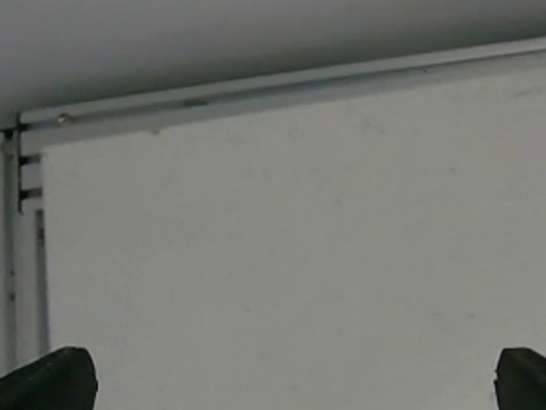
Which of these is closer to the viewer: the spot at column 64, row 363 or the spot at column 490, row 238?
the spot at column 64, row 363
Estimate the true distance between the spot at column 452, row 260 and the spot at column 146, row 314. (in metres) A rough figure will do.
0.22 m
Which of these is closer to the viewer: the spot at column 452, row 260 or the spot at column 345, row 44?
the spot at column 452, row 260
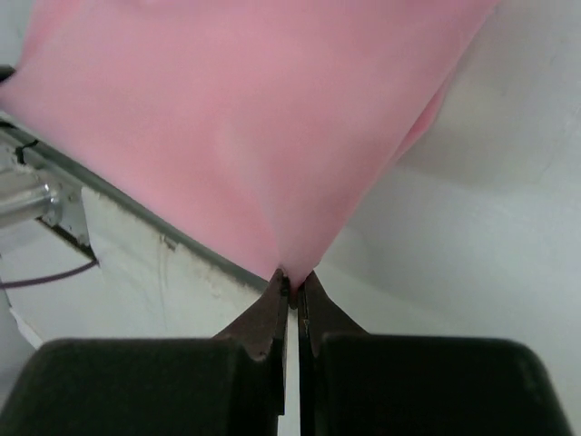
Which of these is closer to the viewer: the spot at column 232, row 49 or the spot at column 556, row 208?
the spot at column 556, row 208
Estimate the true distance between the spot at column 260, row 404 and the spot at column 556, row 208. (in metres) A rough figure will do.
0.16 m
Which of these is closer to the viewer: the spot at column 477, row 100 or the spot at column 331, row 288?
the spot at column 477, row 100
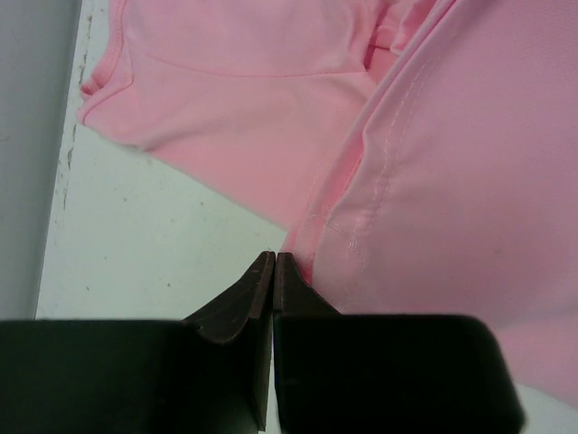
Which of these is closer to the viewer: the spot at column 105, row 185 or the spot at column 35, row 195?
the spot at column 105, row 185
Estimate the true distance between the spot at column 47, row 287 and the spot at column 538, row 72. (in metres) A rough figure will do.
0.43 m
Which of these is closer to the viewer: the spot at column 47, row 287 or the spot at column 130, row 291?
the spot at column 130, row 291
